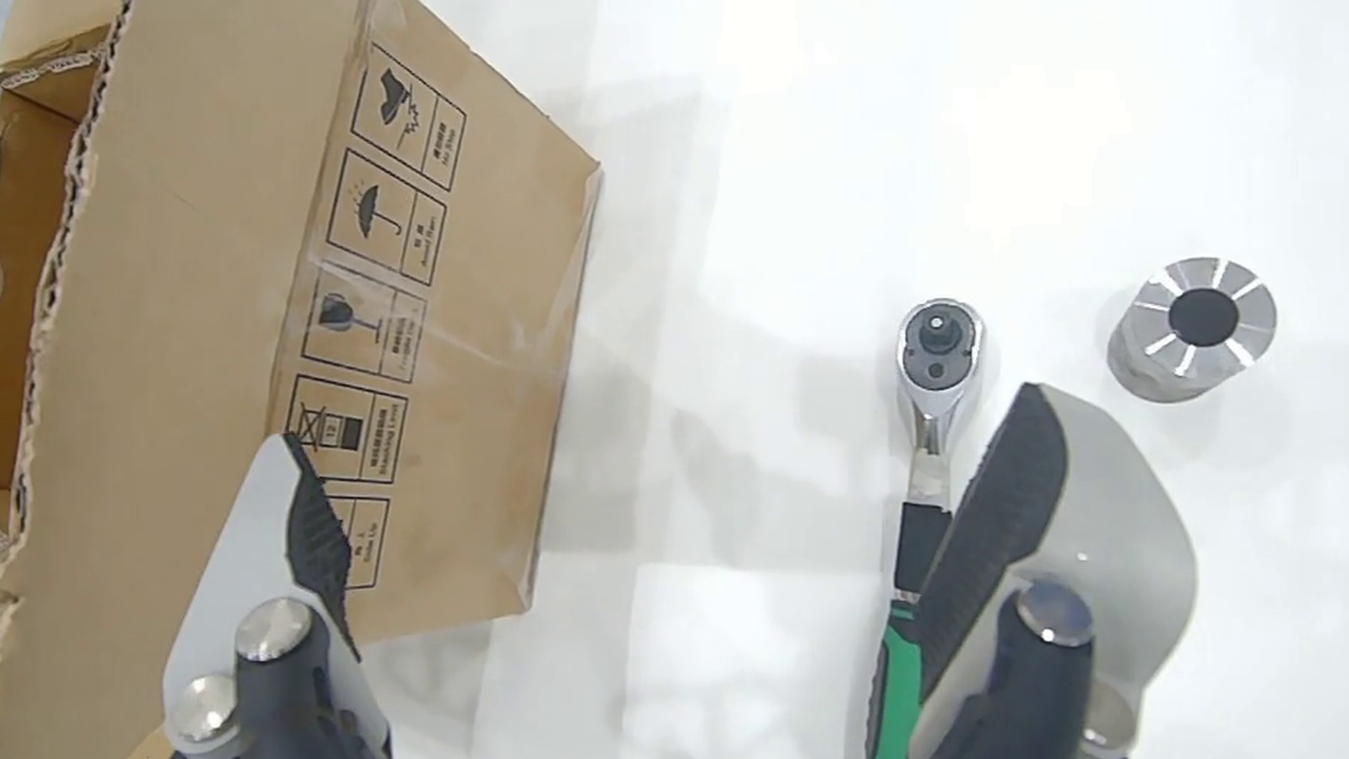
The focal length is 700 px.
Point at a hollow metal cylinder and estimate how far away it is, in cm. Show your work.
Position in the image: (1201, 319)
Opposite edges: (1157, 272), (1219, 384)
Size in pixels = √((1219 - 1157)² + (384 - 272)²) = 128 px
True size ≈ 3.8 cm
Distance = focal length × true size / size in pixels = 700 × 3.8 / 128 = 20.8 cm
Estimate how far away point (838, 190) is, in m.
0.311
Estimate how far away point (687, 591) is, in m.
0.314
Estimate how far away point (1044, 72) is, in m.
0.279
